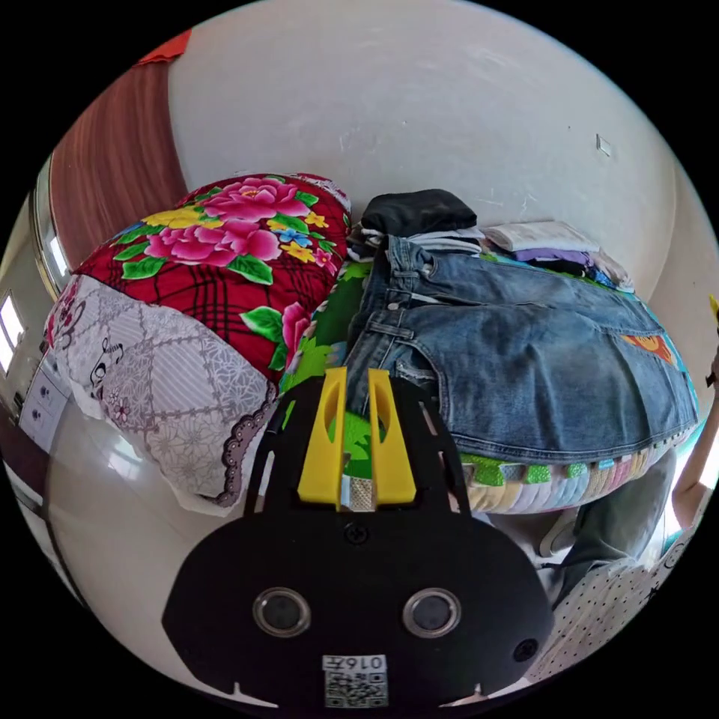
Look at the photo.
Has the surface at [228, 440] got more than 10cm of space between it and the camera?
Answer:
Yes
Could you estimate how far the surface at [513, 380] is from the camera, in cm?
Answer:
~27.5cm
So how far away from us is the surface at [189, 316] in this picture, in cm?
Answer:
~22.7cm
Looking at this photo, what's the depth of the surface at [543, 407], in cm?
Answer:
~24.8cm
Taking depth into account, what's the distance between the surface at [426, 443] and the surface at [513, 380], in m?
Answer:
~0.285m
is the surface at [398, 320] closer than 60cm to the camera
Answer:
Yes
